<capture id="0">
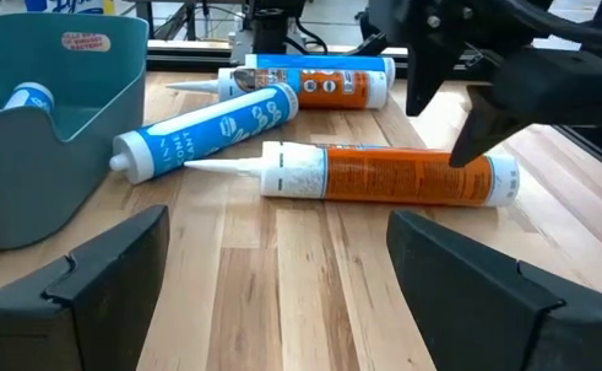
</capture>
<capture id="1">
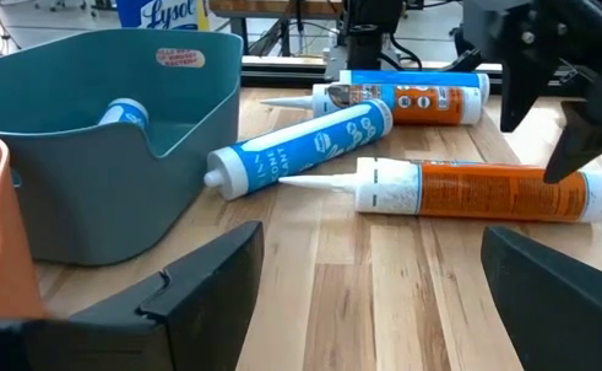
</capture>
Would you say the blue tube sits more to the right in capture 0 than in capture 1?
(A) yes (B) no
(B)
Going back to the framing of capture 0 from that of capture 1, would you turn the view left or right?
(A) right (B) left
(A)
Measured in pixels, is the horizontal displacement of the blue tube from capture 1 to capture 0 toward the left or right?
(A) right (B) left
(B)
